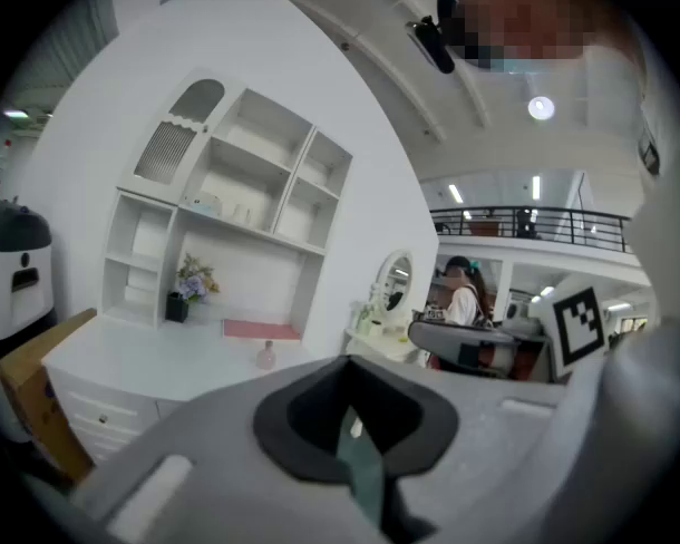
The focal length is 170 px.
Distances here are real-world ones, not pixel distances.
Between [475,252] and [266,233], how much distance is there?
12.059 ft

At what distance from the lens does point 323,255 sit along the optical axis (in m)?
0.785

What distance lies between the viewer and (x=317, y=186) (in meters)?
0.688

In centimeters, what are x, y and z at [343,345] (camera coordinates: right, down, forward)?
(3.1, 56.2, 122.6)

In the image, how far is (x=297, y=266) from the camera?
3.007 ft

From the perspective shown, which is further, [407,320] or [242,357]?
[407,320]

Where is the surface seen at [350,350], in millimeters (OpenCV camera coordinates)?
(75, 551, 1110)

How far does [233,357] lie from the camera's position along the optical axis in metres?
0.485

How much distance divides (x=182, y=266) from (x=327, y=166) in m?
0.906

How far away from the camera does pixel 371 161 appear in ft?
3.655

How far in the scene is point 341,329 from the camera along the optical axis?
1187mm

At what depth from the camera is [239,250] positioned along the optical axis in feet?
2.358

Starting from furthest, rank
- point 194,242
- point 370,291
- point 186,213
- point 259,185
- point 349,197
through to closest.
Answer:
point 370,291 > point 349,197 > point 259,185 > point 194,242 > point 186,213

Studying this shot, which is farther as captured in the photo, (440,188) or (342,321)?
(440,188)

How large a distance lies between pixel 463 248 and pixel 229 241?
3840 millimetres

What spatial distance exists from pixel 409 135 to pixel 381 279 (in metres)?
3.736

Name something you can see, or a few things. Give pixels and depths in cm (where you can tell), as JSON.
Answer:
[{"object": "white desk", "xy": [147, 359]}, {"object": "flower pot", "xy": [188, 289], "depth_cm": 47.8}, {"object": "small pink container", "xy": [265, 355], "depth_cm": 51.5}, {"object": "pink mat", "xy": [261, 329], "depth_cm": 74.9}]

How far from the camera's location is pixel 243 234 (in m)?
0.720
